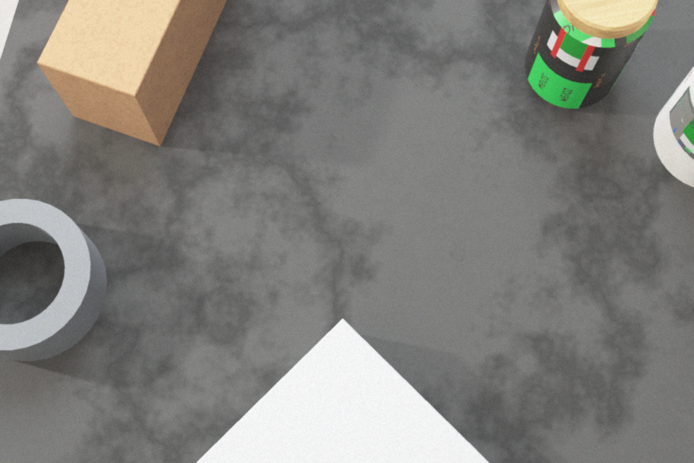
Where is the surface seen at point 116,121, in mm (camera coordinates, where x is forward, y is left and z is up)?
(743, 181, 86)

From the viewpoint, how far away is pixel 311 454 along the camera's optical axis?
2.128 ft

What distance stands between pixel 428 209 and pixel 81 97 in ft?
0.920

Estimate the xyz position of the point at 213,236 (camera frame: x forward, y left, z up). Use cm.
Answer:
(74.3, 10.5, -0.4)

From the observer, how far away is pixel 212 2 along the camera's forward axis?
2.520 feet

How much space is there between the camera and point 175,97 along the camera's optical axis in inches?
29.89

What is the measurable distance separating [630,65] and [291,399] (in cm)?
39.3

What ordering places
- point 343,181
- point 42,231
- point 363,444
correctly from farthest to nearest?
point 343,181 > point 42,231 > point 363,444

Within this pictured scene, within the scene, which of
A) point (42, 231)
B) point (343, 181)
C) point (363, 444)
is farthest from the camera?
point (343, 181)

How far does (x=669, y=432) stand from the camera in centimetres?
69.7

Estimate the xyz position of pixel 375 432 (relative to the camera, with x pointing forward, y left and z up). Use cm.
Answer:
(65.3, -2.0, -13.9)

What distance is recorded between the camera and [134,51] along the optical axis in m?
0.684

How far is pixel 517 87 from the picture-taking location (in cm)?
77.9

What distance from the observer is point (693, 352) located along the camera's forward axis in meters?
0.714

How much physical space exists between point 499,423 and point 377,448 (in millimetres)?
104

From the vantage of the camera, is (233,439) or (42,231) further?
(42,231)

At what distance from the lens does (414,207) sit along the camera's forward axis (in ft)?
2.457

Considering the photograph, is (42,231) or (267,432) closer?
(267,432)

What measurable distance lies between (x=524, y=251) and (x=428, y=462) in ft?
0.617

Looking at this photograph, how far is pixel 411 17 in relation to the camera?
798 mm

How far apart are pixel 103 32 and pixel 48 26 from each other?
13.4cm

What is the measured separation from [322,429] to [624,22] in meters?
0.348
